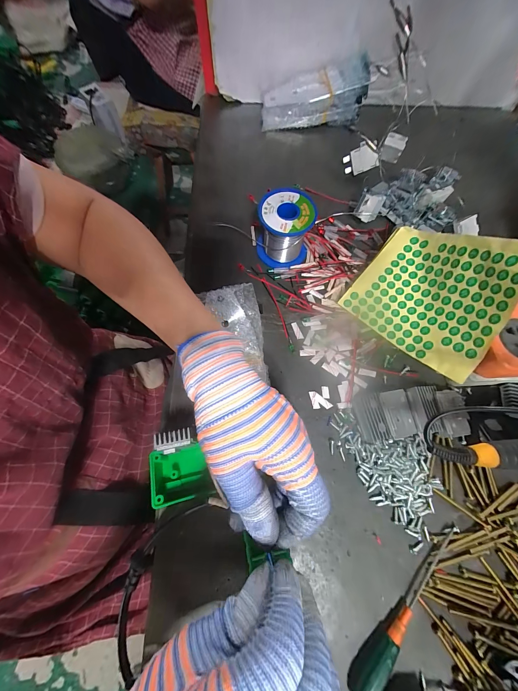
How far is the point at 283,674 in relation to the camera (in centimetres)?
10.6

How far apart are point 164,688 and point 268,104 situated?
2.121ft

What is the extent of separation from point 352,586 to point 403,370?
0.688ft

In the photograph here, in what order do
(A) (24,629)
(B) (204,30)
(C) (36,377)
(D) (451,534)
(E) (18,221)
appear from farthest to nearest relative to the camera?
(B) (204,30) > (A) (24,629) > (D) (451,534) > (C) (36,377) > (E) (18,221)

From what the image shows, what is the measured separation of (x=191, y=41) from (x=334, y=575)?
1295mm

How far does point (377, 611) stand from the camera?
0.725 ft

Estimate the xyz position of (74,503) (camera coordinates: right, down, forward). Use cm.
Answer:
(-18.3, 15.7, 25.7)

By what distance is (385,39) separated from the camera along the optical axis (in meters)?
0.39

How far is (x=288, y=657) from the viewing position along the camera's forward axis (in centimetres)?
10.9

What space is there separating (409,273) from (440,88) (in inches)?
16.35

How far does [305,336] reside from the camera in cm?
30.2

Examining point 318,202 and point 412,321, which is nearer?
point 412,321

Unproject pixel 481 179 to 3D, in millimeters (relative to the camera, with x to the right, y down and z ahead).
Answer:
(346, -258, 403)

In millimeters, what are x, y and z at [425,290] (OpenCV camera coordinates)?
(187, -62, 292)

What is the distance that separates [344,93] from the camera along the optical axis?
0.39 meters

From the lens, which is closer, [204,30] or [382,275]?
[382,275]

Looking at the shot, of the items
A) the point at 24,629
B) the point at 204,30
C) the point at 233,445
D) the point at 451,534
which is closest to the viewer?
the point at 233,445

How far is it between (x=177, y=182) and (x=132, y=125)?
672mm

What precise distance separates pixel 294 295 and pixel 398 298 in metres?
0.12

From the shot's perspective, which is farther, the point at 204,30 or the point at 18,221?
the point at 204,30

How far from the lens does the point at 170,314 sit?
19.3cm

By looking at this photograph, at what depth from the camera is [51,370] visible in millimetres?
215

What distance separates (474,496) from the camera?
0.25 m
